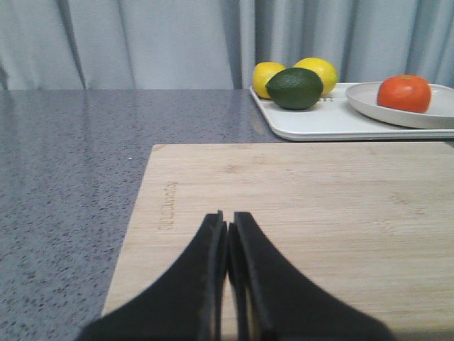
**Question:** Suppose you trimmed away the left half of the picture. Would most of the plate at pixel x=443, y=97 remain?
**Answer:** yes

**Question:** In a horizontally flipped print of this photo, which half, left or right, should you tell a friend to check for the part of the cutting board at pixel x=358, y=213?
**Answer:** left

